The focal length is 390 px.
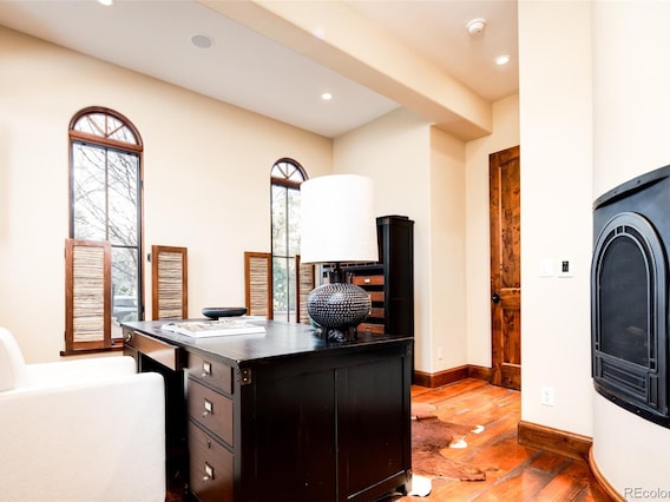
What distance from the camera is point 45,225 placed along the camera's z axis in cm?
288

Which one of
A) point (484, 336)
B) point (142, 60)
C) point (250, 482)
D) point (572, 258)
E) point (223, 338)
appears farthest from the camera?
point (484, 336)

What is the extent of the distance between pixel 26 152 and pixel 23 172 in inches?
6.1

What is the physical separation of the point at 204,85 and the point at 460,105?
2.42 m

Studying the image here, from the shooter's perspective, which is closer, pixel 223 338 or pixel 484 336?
pixel 223 338

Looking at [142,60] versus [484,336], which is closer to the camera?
[142,60]

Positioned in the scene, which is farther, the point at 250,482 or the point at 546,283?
the point at 546,283

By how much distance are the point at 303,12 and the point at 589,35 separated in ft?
5.42

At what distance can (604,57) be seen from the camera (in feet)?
6.13

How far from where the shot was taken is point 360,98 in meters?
3.99

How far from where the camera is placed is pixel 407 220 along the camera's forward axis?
3.95 meters

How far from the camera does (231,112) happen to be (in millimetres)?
4078

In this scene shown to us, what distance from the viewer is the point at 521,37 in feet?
8.33

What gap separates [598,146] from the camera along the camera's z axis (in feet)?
6.49

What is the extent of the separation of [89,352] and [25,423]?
1.72 meters

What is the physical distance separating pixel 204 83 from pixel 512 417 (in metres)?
3.86

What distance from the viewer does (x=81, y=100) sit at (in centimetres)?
310

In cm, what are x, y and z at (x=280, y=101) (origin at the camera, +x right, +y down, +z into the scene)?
(-57, -155, 403)

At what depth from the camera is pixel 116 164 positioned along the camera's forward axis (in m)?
3.33

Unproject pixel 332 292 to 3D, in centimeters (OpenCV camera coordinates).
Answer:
(-2, 19, 174)

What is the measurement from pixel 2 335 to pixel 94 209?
194 centimetres

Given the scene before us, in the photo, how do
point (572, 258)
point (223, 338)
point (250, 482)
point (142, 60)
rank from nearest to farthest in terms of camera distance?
point (250, 482)
point (223, 338)
point (572, 258)
point (142, 60)

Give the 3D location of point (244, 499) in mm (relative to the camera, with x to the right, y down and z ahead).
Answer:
(-306, 838, 1307)
